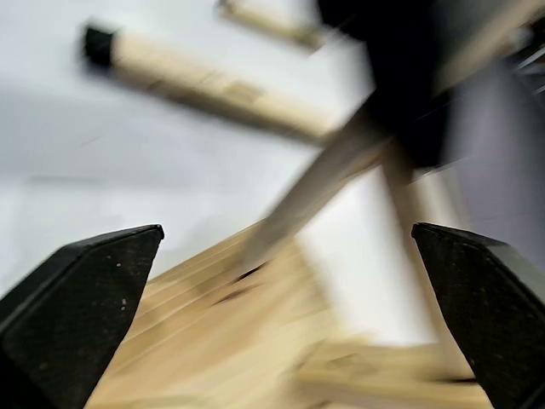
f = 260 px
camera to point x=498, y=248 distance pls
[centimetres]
About 6.6 centimetres.
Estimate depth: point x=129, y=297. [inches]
About 3.0 inches.
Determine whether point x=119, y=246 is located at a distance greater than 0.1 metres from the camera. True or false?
False.
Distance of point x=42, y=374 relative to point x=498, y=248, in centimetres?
About 11.5 centimetres.
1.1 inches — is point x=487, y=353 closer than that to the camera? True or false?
False.
